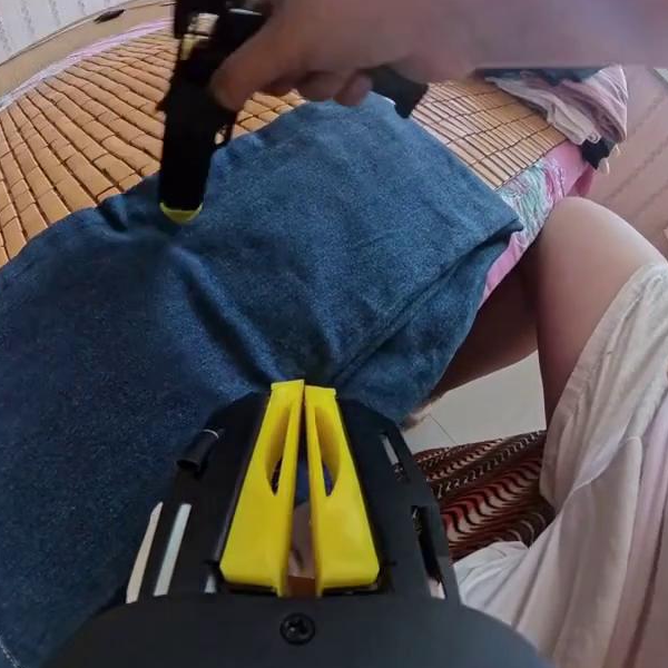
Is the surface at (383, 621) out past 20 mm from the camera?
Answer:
yes
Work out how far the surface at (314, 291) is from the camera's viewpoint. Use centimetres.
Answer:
roughly 20.7 cm
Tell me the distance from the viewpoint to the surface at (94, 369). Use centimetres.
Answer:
roughly 15.5 cm
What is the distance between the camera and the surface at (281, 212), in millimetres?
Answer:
roughly 228 mm
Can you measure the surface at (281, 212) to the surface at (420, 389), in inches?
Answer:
roughly 6.4 in
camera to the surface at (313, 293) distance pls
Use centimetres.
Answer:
roughly 20.6 cm
